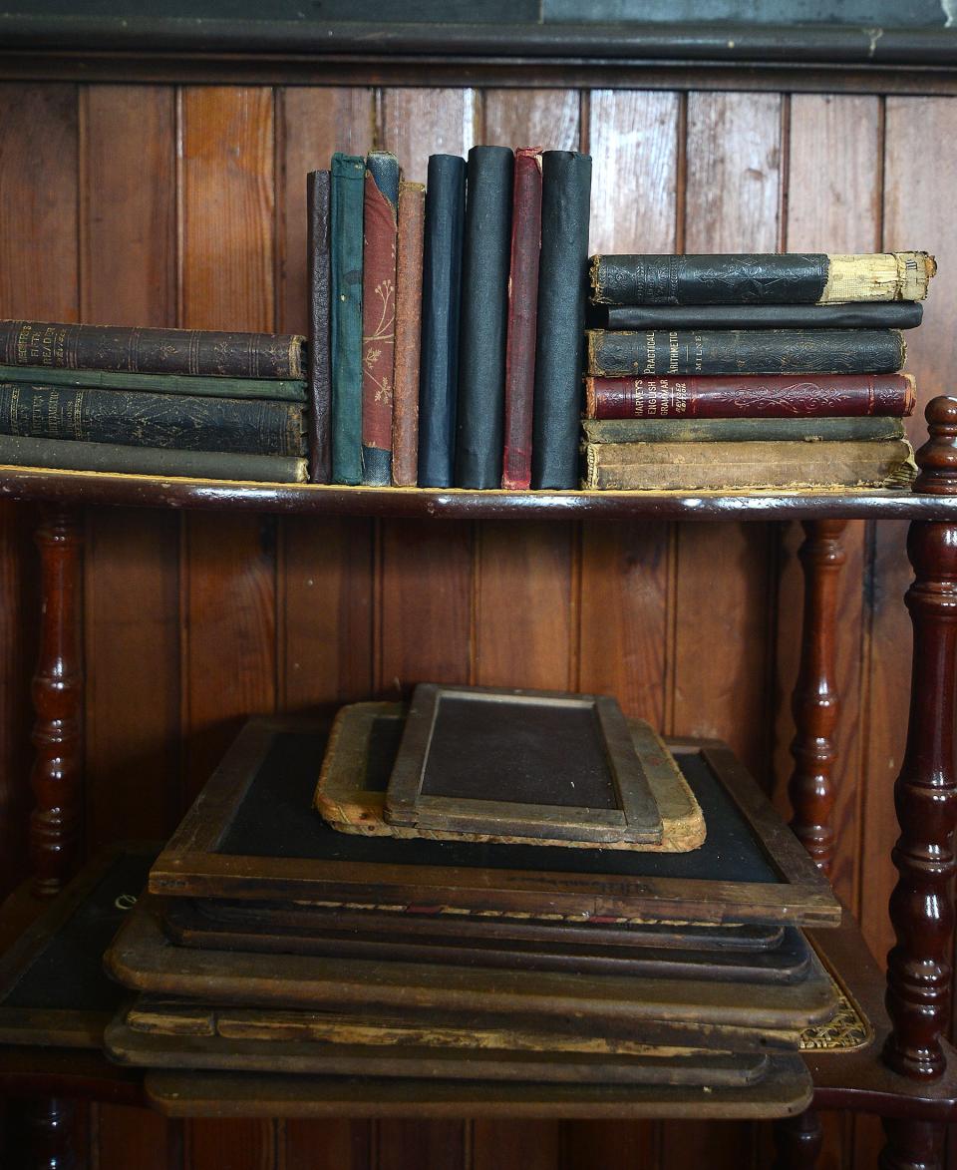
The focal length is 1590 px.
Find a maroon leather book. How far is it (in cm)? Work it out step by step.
Location: (523, 317)
Edges: (516, 488), (527, 147)
Apparent span = √((527 - 516)² + (488 - 147)²) = 341 px
Physical span ≈ 19.7 cm
Depth = focal length · physical span / apparent span = 1590 · 19.7 / 341 = 91.9 cm
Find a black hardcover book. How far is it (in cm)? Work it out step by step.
Location: (483, 317)
Edges: (477, 486), (490, 147)
Apparent span = √((490 - 477)² + (486 - 147)²) = 339 px
Physical span ≈ 19.5 cm
Depth = focal length · physical span / apparent span = 1590 · 19.5 / 339 = 91.5 cm
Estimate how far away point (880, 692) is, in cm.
111.9
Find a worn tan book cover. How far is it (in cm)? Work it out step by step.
Location: (748, 465)
Edges: (584, 467), (914, 462)
Apparent span = √((914 - 584)² + (467 - 462)²) = 330 px
Physical span ≈ 18.8 cm
Depth = focal length · physical span / apparent span = 1590 · 18.8 / 330 = 90.6 cm
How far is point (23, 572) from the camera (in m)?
1.11
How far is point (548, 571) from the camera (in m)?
1.11
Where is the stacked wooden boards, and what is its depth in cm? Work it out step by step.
Location: (470, 961)
Edges: (113, 949), (820, 967)
Apparent span = √((820 - 113)² + (967 - 949)²) = 707 px
Physical span ≈ 38.9 cm
Depth = focal length · physical span / apparent span = 1590 · 38.9 / 707 = 87.5 cm
